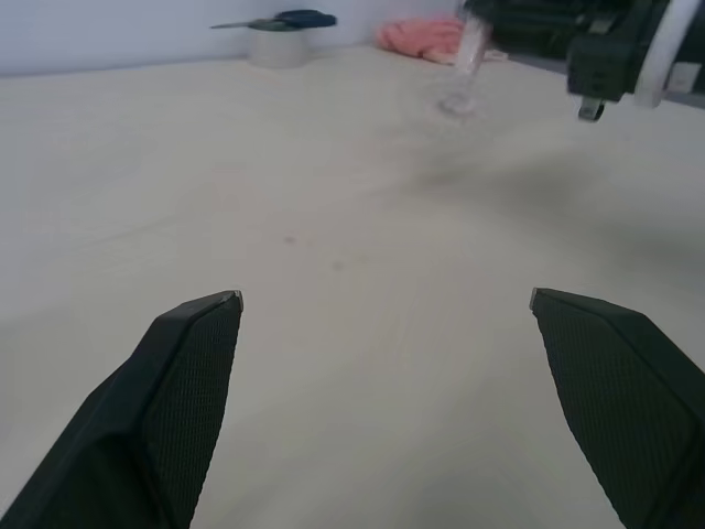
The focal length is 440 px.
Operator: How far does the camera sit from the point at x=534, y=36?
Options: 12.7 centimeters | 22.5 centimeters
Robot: 22.5 centimeters
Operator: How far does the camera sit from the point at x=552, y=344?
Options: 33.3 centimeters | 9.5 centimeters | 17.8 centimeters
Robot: 9.5 centimeters
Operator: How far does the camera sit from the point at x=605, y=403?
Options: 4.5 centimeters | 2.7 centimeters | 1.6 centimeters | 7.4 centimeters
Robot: 7.4 centimeters
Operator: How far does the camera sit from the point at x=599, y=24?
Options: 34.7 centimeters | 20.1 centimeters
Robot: 20.1 centimeters
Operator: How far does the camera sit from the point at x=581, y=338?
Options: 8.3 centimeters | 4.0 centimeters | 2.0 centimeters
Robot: 8.3 centimeters
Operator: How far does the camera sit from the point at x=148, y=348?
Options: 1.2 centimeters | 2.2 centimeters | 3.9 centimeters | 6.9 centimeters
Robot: 6.9 centimeters
